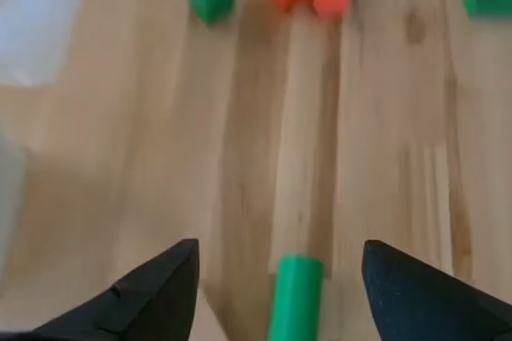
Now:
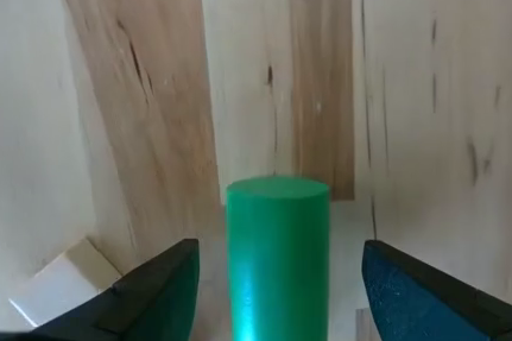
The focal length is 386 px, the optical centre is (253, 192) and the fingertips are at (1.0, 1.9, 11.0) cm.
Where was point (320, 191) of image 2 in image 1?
[319, 261]
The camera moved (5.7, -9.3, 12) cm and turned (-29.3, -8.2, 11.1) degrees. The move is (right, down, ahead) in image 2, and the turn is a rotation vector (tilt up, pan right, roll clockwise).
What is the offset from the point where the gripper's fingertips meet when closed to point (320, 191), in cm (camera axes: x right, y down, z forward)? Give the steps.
Same point in image 1: (319, 261)
Lens distortion: small
Without the rotation = (319, 261) rotated by (29.3, 8.2, -11.1) degrees = (376, 36)
Disparity in y = 36 - 191 = -155 px
Pixels from centre = 36 - 192 = -156 px
Depth = (focal length * move down - pixels from centre * move ahead) / disparity = (386 * (-9.3) - (-156) * 12) / (-155) = (-3589.8 - (-1872)) / (-155) = -1717.8 / (-155) = 11.1 cm
Right of the camera = (x - centre x) * depth / focal length = (320 - 253) * 11.1 / 386 = 1.9 cm
Down from the camera = (y - centre y) * depth / focal length = (191 - 192) * 11.1 / 386 = 0.0 cm
From the fingertips = (right, down, depth) - fingertips = (1.9, 0.0, 11.1) - (1.0, 1.9, 11.0) = (0.9, -1.9, 0.1) cm
Between the fingers? maybe
